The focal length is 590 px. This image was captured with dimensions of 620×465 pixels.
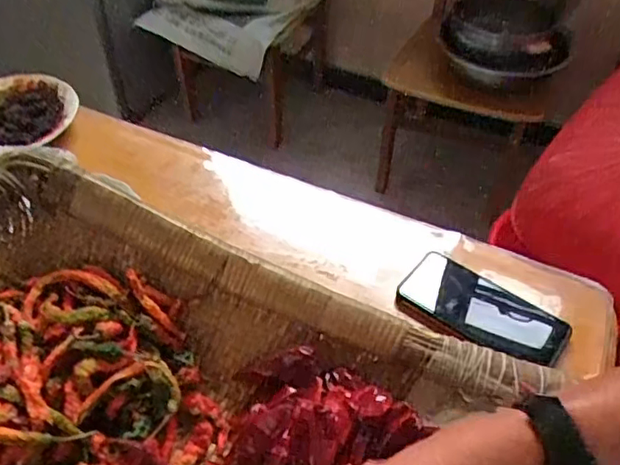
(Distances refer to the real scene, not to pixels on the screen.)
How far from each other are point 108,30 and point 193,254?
131.9 centimetres

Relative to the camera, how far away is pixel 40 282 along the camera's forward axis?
0.54 meters

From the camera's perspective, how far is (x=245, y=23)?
153.4 cm

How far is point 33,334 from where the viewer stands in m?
0.52

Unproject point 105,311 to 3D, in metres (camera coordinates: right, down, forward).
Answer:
(-0.188, 0.072, 0.535)

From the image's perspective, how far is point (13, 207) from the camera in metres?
0.56

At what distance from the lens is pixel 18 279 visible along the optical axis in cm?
56.8

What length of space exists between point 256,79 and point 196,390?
1.26m

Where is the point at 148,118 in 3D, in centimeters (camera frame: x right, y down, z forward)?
(-52.2, -36.7, 187.1)

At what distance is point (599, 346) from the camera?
616 millimetres

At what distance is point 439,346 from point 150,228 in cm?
28.8

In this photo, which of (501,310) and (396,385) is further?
(501,310)

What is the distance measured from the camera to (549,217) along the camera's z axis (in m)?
1.27

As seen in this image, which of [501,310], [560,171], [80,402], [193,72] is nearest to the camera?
[80,402]

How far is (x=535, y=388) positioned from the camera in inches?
20.73

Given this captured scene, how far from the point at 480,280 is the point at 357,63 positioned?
154.3cm

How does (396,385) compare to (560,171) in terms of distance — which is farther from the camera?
(560,171)

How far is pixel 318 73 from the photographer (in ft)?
5.90

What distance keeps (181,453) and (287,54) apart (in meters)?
1.29

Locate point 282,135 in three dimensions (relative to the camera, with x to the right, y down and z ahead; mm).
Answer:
(-91, -317, 1894)

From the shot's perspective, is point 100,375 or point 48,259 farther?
point 48,259

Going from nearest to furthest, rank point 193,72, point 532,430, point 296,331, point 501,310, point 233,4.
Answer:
point 532,430, point 296,331, point 501,310, point 233,4, point 193,72

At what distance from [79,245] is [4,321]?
0.313 ft
